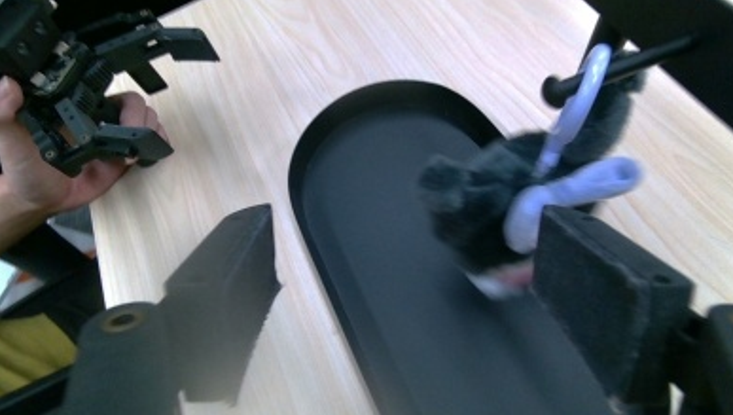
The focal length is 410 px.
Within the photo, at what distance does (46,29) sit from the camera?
0.269m

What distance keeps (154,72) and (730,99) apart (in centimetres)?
35.7

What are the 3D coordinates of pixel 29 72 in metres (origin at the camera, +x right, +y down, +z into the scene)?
(-0.215, -0.086, 0.261)

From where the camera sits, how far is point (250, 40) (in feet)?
1.355

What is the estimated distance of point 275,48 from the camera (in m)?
0.402

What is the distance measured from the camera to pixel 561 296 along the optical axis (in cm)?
8.8

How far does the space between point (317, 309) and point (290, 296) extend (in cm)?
2.2

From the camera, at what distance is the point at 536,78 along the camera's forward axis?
1.107 ft

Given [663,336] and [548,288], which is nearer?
[663,336]

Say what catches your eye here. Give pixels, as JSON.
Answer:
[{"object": "dark grey plush keychain", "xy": [485, 201]}]

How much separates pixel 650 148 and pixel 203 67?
15.62 inches

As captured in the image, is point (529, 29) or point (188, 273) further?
point (529, 29)

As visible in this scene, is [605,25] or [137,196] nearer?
[605,25]

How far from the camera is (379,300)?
0.907ft

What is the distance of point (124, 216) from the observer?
341 millimetres

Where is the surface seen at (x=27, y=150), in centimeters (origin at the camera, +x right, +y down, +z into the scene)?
(-23.3, -3.9, 28.2)

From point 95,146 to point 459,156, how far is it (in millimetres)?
244

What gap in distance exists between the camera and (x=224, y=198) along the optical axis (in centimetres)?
33.4
